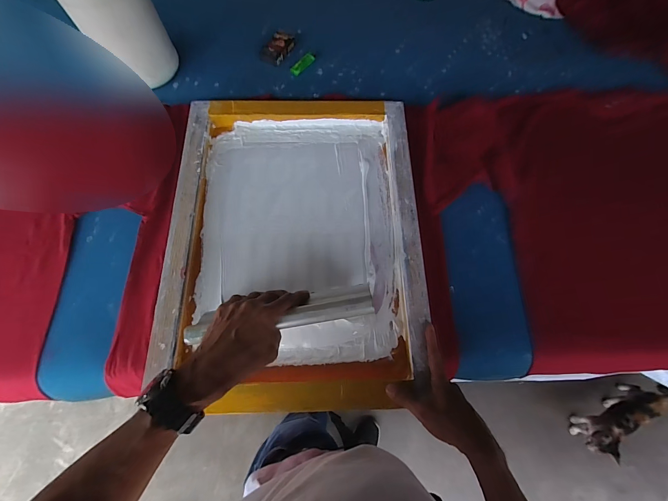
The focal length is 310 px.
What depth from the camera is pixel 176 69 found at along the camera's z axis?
0.73 metres

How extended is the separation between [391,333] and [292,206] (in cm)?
31.1

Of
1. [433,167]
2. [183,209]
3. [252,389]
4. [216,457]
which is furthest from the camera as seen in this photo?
[216,457]

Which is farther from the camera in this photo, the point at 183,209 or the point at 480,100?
the point at 480,100

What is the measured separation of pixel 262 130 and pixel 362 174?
0.24 metres

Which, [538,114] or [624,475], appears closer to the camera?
[538,114]

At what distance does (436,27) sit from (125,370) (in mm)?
1050

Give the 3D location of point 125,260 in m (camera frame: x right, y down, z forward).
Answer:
(-0.398, 0.020, 0.589)

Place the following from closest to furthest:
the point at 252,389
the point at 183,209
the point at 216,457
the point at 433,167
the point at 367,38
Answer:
the point at 252,389, the point at 183,209, the point at 433,167, the point at 367,38, the point at 216,457

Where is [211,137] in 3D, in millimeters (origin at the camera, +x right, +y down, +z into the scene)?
(-265, -246, 671)

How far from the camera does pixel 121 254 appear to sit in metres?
0.59

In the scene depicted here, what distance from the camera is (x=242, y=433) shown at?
1.29 meters

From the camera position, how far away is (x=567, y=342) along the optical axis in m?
1.10

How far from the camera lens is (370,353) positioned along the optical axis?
527 millimetres

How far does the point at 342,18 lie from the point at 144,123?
1.926 ft

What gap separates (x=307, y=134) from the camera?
0.68 m

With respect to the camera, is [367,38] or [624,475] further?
[624,475]

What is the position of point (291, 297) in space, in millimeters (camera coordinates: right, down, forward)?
(-59, 65, 427)

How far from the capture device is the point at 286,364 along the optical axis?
51.8 centimetres

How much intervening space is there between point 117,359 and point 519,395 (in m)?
1.59

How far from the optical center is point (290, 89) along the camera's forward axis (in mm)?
738

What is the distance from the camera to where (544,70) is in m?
0.77

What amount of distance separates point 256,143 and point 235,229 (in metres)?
0.21
